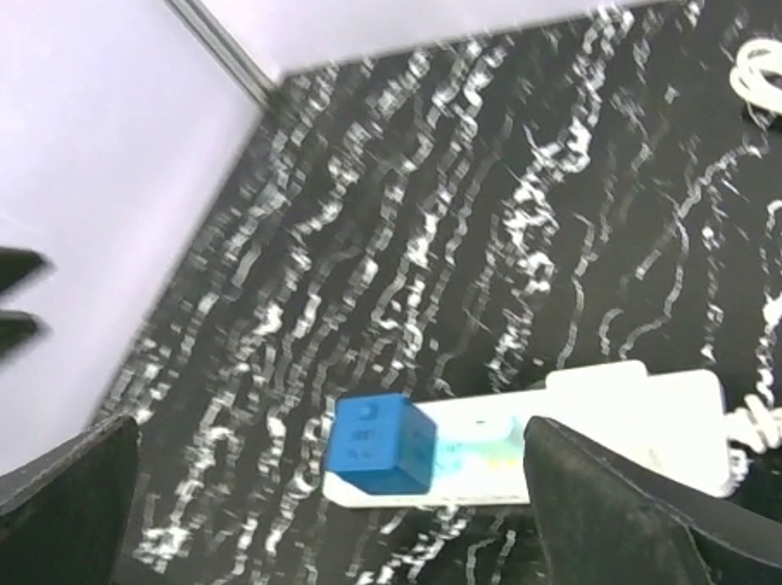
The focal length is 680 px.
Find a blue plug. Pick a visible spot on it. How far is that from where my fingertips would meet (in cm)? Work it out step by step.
Where the fingertips would meet: at (328, 432), depth ~ 14.9 cm
Blue plug: at (382, 449), depth ~ 48.3 cm
Forward = object depth - fingertip depth = 48.3 - 14.9 = 33.4 cm
Right of the fingertips ~ 3.4 cm
Down from the fingertips ~ 5.6 cm
Distance = sqrt(forward**2 + right**2 + down**2) = sqrt(33.4**2 + 3.4**2 + 5.6**2) = 34.0 cm
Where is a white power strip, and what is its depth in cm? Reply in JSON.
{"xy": [662, 421], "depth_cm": 44.3}
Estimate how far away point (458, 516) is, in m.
0.523
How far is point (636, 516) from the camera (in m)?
0.094
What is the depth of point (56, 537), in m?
0.106
